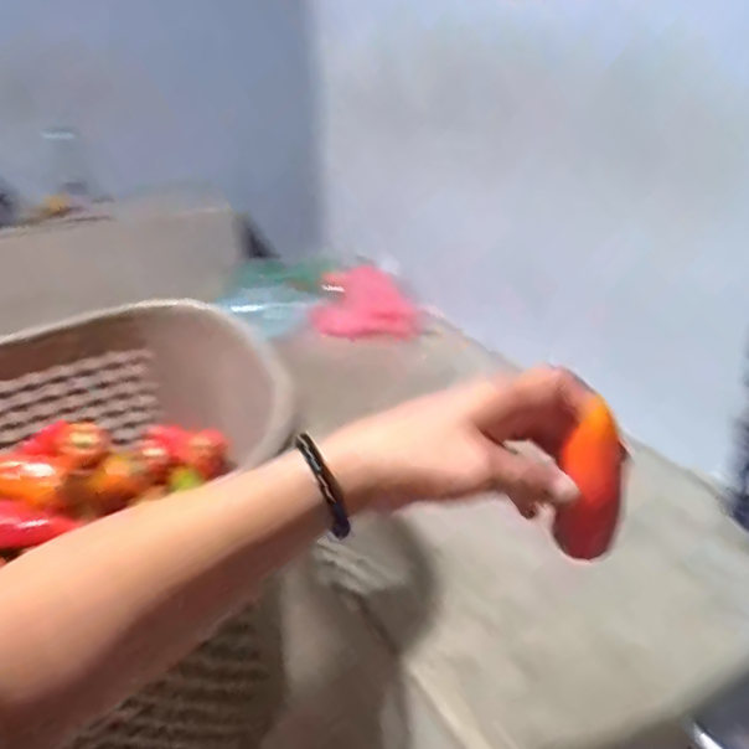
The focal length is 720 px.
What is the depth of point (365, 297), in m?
1.25
